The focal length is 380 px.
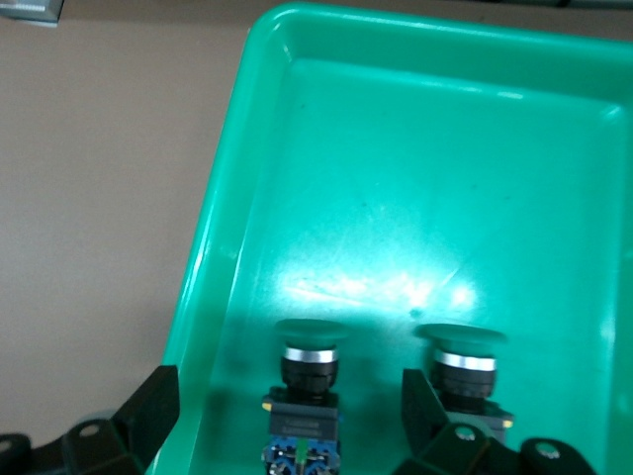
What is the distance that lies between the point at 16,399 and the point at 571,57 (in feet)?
1.208

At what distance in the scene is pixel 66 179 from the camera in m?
0.243

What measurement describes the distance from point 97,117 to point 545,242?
0.948 feet

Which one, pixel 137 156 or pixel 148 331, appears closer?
pixel 148 331

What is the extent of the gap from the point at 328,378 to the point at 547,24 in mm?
257

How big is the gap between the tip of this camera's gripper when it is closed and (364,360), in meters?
0.061

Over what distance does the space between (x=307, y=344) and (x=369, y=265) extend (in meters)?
0.059

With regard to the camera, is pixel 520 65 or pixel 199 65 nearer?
pixel 520 65

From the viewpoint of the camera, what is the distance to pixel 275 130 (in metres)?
0.239

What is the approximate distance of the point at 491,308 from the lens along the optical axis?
213 millimetres

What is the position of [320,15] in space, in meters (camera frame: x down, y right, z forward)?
(-0.127, 0.001, 0.215)

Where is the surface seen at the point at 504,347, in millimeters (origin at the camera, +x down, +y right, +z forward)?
(60, 102, 209)

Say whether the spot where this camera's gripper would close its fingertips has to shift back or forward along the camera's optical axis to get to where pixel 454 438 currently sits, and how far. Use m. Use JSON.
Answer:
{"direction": "back", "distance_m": 0.062}

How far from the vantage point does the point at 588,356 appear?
0.205 m

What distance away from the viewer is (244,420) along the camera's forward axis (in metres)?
0.210

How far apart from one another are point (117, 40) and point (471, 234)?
265 millimetres

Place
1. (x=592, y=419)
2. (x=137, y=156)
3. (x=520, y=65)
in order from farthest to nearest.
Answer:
(x=137, y=156)
(x=520, y=65)
(x=592, y=419)

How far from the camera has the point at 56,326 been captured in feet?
0.739

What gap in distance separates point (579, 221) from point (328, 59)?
0.587 feet

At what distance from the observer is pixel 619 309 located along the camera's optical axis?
0.677 feet

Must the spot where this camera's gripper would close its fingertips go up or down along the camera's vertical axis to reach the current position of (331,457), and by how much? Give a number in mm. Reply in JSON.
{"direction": "down", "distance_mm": 42}

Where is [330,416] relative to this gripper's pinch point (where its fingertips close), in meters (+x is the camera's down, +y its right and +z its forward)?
(0.024, 0.016, 0.016)

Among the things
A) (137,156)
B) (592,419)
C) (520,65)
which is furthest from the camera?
(137,156)

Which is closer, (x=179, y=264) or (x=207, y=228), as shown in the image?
(x=207, y=228)

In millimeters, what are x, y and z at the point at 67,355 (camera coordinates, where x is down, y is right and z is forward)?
(68, -147, 222)

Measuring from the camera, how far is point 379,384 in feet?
0.689

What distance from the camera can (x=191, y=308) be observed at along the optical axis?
20.1 cm
